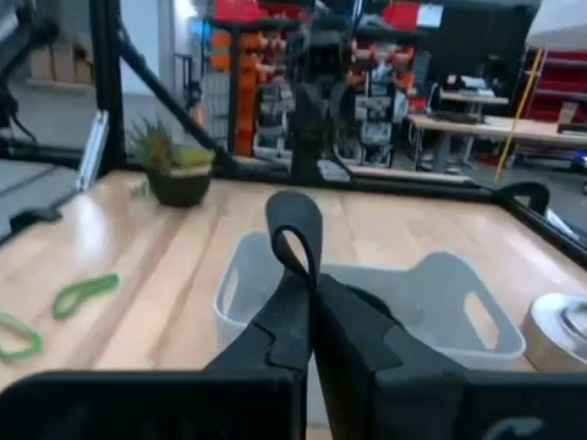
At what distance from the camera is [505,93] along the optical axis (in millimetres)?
3690

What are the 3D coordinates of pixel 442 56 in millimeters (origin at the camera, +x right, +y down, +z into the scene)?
(1313, -1455, 3598)

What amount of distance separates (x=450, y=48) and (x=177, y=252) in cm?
381.0

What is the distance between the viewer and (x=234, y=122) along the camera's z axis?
253.0cm

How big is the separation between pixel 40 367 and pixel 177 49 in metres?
4.850

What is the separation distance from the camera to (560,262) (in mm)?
546

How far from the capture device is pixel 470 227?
628 mm

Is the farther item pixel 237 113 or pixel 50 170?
pixel 237 113

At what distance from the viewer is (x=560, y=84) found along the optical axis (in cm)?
377.9

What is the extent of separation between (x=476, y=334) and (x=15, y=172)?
0.751 metres

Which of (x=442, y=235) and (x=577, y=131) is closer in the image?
(x=442, y=235)

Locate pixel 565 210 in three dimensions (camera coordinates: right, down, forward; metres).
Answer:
(2.061, -0.070, 3.122)

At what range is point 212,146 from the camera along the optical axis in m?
0.707

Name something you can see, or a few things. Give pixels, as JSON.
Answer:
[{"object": "small dark rubber band", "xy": [295, 238]}]

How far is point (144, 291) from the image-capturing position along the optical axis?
383 millimetres

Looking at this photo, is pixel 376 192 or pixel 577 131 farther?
pixel 577 131

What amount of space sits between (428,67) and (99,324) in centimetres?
388.1

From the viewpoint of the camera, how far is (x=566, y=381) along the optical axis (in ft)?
0.116
